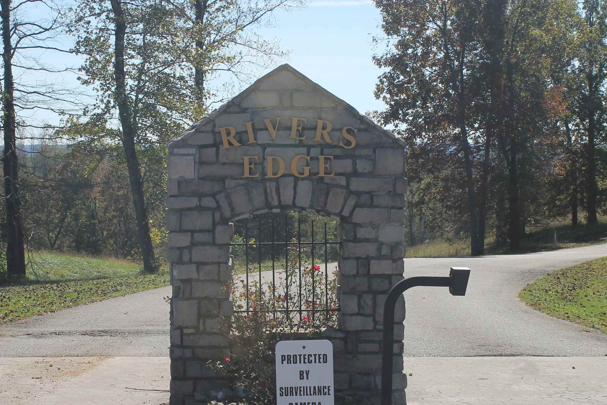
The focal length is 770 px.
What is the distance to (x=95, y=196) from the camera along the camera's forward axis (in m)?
49.7

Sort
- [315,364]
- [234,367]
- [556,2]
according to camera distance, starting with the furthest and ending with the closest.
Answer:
[556,2] > [234,367] > [315,364]

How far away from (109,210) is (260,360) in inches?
1998

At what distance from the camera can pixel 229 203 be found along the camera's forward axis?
7.83 m

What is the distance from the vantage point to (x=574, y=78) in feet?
162

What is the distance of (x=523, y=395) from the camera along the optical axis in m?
8.91

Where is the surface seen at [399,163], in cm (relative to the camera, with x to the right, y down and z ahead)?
(100, -41, 812)

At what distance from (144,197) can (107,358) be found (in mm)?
26191

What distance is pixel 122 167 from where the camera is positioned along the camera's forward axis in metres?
42.2

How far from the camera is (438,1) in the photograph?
132 ft

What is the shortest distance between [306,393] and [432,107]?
36257 millimetres

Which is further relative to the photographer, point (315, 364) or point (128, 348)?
point (128, 348)

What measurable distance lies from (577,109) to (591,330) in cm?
3936

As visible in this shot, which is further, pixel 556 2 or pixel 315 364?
pixel 556 2

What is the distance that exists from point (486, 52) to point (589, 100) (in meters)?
14.6

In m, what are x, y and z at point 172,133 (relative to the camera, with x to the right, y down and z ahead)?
(-4.66, -2.44, 27.09)

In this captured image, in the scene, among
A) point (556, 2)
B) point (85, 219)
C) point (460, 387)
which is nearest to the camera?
point (460, 387)

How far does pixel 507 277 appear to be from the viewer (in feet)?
75.5

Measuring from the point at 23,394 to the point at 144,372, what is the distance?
1.80 meters

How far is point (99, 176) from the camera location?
182 feet

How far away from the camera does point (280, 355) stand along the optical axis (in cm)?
520

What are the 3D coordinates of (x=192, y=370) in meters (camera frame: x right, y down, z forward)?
(-1.14, 1.72, 7.82)

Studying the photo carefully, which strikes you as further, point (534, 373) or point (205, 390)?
point (534, 373)
